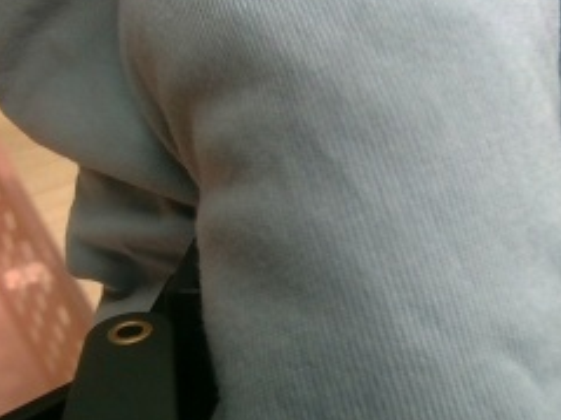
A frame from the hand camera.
Estimate depth: the ribbed blue fabric seen at x=383, y=198.
Around 5.4 cm.
Give the 3D distance separating the ribbed blue fabric seen at x=383, y=198 and the spot at x=343, y=334.
Around 1.5 cm.
is the spot at x=343, y=334 nearer to camera compared to the spot at x=8, y=263
Yes.
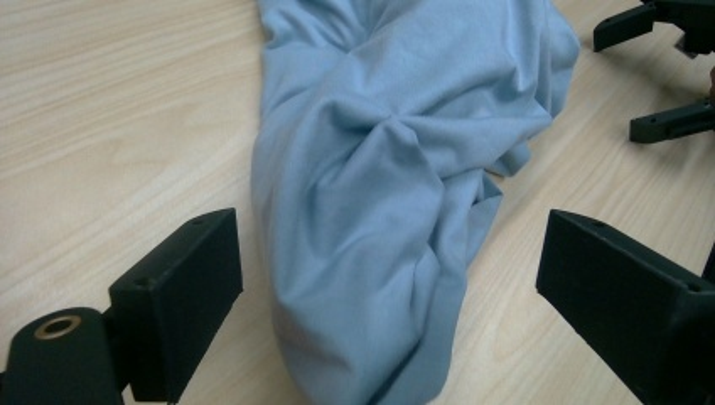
Estimate depth: the cloth seen at x=380, y=169.
Around 13.7 cm.
Give the 3D distance separating the spot at x=167, y=97 and the cloth seen at x=380, y=169.
Around 12.6 cm.
is the spot at x=417, y=230 nearer to camera compared to the spot at x=371, y=21
Yes.
